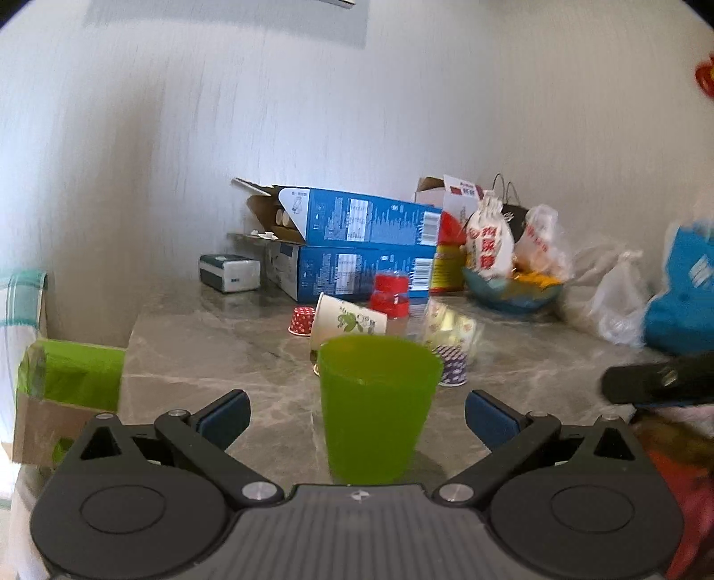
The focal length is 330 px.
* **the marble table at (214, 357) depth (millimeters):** 340
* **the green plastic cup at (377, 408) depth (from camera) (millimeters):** 161
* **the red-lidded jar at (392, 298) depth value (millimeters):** 527
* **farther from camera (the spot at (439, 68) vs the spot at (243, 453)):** spot at (439, 68)
